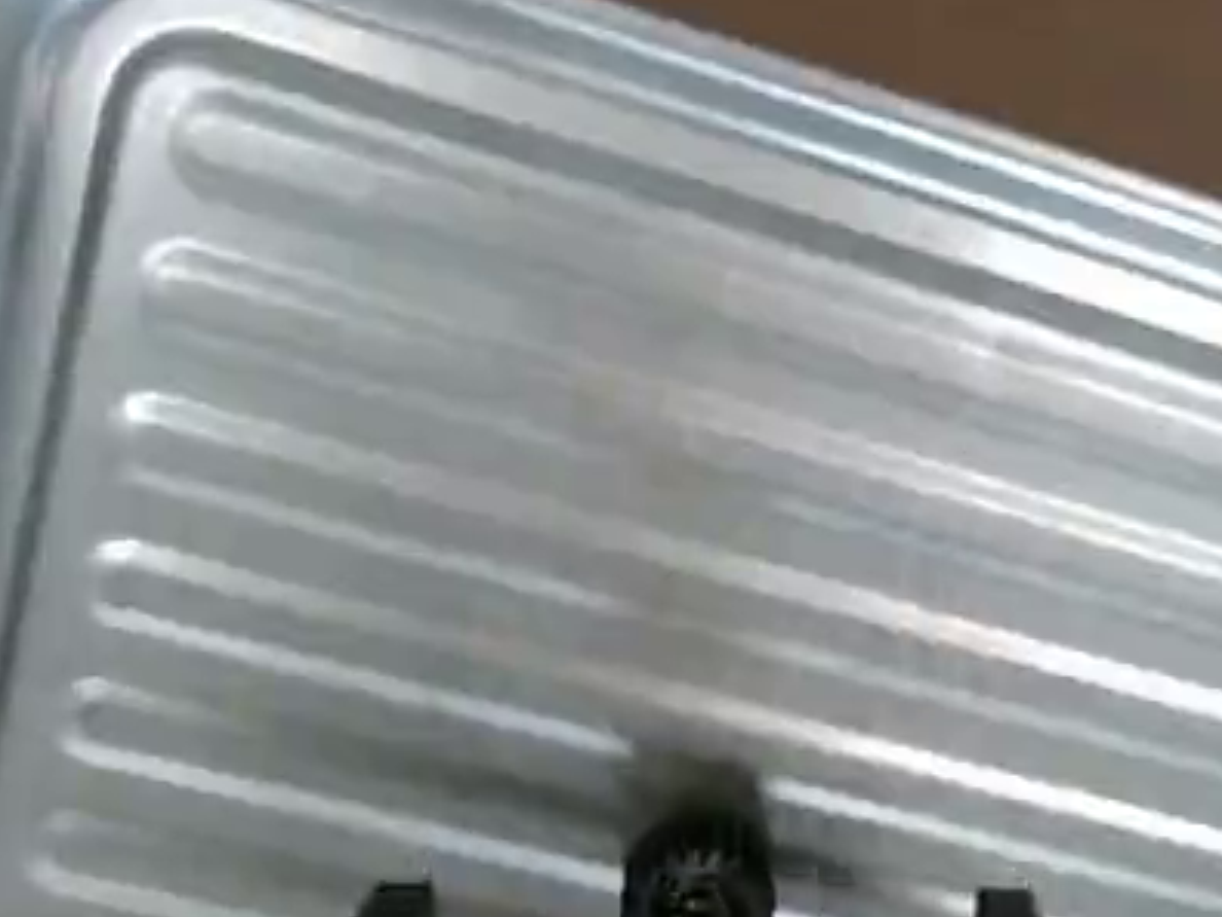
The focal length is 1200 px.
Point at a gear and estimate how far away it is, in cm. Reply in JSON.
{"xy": [695, 906], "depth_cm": 16.1}
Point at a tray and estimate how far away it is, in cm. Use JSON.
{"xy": [436, 396], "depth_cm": 15.8}
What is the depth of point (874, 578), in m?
0.166
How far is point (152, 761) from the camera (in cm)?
16.5
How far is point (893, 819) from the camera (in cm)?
17.3
